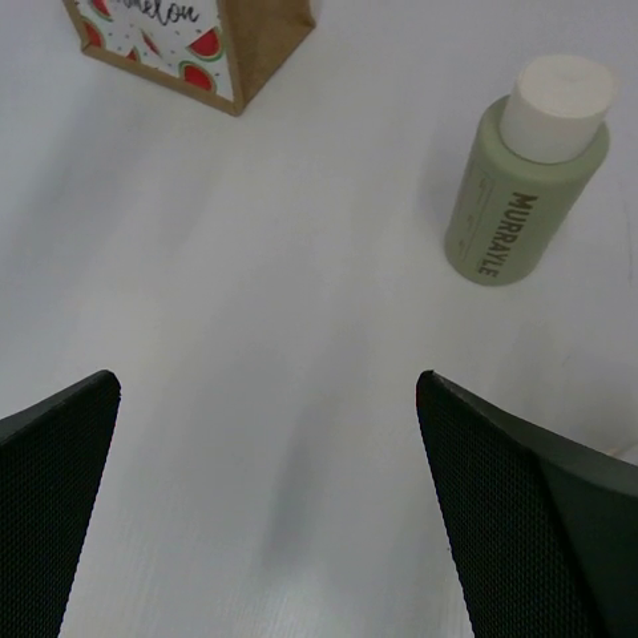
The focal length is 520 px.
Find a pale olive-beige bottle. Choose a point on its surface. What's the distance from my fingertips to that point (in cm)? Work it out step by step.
Where the fingertips would meet: pixel (267, 381), depth: about 14.9 cm
Pale olive-beige bottle: pixel (541, 140), depth: about 26.2 cm
Forward = object depth - fingertip depth = 26.2 - 14.9 = 11.3 cm
Right of the fingertips: about 13.9 cm
Down from the fingertips: about -11.0 cm
Total distance = sqrt(forward^2 + right^2 + down^2) = sqrt(11.3^2 + 13.9^2 + (-11.0)^2) = 21.0 cm
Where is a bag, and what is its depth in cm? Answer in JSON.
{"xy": [214, 49], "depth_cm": 44.1}
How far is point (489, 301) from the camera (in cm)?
37.4
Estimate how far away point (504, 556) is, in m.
0.10
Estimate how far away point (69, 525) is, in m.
0.12
